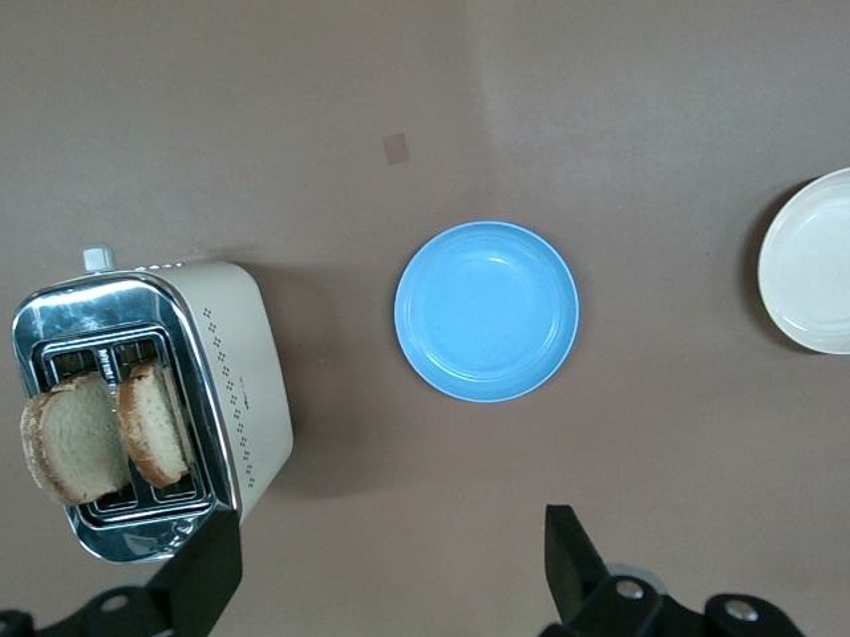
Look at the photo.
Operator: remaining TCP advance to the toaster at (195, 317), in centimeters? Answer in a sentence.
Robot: Looking down the gripper's axis, the fingertips are behind the toaster at (195, 317) by 26.1 cm.
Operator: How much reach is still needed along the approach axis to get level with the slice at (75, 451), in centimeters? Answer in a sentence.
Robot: Only counting the approach direction, the slice at (75, 451) is forward of the fingertip plane by 23.6 cm.
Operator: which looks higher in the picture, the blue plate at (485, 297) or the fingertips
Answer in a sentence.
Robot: In the picture, the blue plate at (485, 297) appears higher than the fingertips.
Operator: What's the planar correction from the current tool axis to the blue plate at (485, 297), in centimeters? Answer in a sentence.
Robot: To line the gripper up with the blue plate at (485, 297) in its own frame, it should move 7.2 cm to the right and 5.5 cm up.
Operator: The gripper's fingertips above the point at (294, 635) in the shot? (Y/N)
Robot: Y.
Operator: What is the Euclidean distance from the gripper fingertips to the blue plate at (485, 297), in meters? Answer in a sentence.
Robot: The straight-line distance between the gripper tips and the blue plate at (485, 297) is 0.423 m.
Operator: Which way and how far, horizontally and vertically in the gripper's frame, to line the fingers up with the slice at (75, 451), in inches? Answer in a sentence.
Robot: The alignment correction needed for the slice at (75, 451) in the gripper frame is 10.7 in to the left and 2.4 in down.
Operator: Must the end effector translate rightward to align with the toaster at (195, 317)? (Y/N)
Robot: N.
